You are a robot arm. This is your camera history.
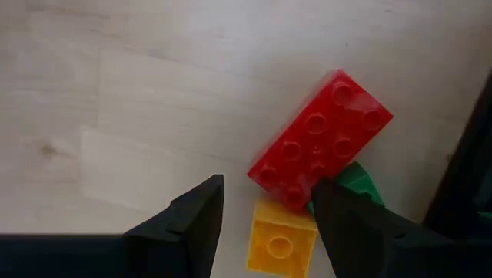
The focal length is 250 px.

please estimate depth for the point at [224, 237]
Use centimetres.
15.7
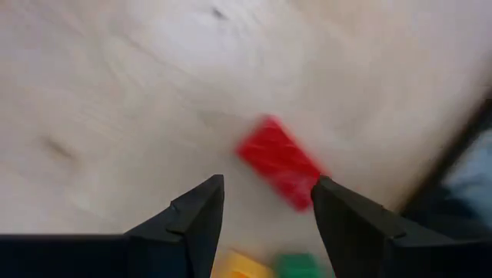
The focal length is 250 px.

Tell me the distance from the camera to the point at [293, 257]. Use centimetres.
18.3
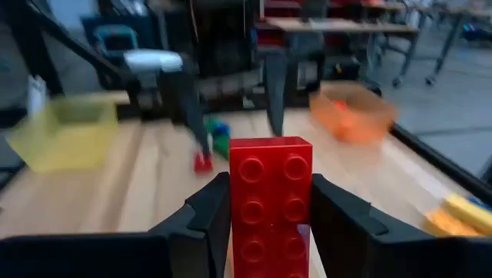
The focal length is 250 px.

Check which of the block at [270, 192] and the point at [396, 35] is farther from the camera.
point at [396, 35]
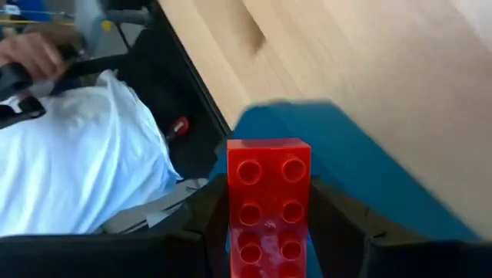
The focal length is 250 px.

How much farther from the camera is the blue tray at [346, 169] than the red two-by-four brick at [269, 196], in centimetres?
2.3
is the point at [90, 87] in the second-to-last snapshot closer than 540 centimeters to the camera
yes
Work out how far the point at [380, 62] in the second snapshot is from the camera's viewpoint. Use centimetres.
17.3
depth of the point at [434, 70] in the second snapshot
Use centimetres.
17.9
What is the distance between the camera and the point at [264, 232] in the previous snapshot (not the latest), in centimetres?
9.9
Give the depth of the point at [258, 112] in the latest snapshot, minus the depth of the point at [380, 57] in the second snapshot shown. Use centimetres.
-4.1
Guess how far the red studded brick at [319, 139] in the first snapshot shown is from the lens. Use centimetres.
11.2
